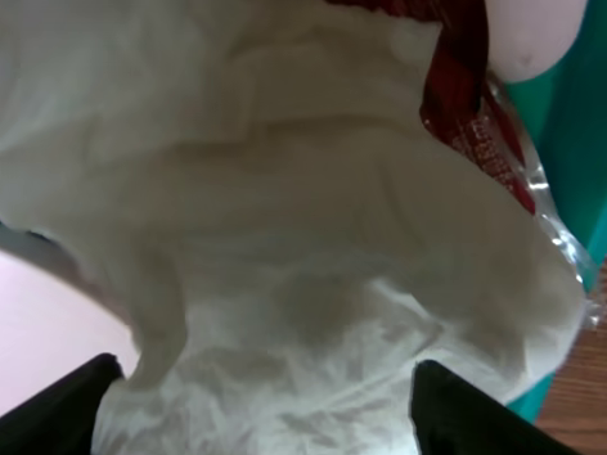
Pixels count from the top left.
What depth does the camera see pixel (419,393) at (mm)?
That's 93 mm.
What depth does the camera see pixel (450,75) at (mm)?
That's 93 mm.
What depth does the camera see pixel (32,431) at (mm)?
That's 58 mm.
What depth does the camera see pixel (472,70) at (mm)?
That's 93 mm.
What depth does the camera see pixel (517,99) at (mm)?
That's 105 mm.
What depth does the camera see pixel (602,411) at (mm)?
That's 167 mm.
